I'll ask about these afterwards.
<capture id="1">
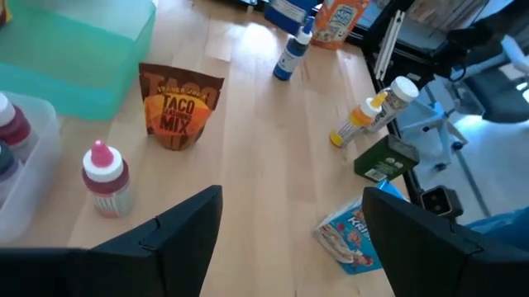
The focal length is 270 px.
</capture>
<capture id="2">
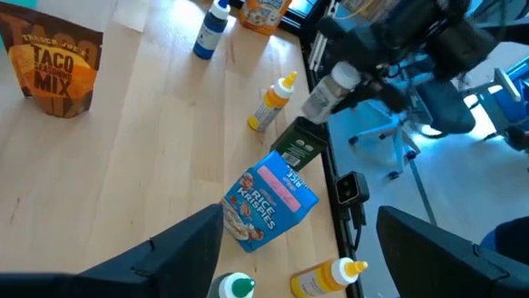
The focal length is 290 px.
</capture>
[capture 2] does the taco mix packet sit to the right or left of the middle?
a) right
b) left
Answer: b
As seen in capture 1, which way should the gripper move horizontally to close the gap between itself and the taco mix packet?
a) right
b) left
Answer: b
